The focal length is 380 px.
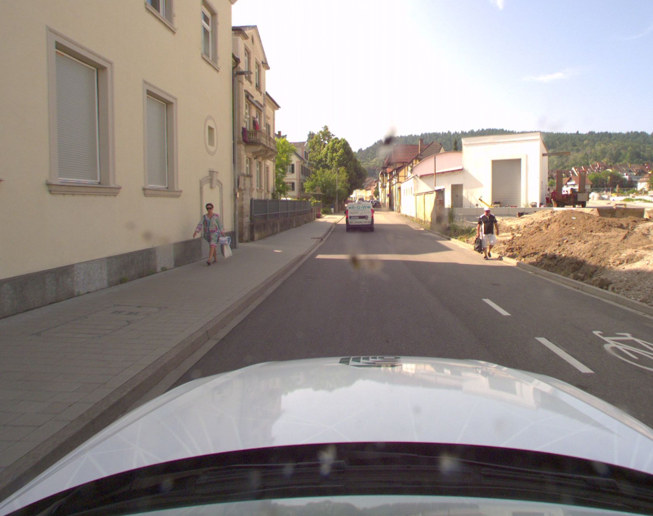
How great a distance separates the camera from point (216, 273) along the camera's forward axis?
29.8 ft

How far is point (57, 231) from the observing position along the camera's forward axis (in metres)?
6.24

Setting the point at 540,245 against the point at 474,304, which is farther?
the point at 540,245

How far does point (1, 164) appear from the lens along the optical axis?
17.3 feet

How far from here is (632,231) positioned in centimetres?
1015

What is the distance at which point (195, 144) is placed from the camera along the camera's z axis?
1075cm

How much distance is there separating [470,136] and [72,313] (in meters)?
30.5

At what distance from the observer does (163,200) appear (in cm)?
922

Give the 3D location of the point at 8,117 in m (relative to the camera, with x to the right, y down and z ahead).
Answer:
(-4.22, -1.88, 5.31)

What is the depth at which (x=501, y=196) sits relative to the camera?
29.4 m

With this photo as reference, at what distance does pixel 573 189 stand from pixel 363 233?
20.4 metres

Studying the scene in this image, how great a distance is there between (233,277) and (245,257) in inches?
133

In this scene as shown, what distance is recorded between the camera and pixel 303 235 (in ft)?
67.0

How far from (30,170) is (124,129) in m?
2.32

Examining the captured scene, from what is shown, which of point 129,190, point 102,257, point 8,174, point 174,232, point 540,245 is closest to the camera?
point 8,174

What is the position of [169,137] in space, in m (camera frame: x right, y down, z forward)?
(-3.80, -2.94, 9.37)

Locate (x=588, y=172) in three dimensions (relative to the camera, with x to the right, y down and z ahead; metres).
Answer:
(23.67, -7.54, 30.96)

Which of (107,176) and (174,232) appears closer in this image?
(107,176)

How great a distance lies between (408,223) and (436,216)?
25.9ft

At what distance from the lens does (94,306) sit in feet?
20.3

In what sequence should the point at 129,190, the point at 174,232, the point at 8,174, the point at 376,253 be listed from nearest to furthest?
the point at 8,174 < the point at 129,190 < the point at 174,232 < the point at 376,253

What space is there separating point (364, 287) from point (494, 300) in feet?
8.30

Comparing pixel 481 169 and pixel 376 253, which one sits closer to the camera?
pixel 376 253
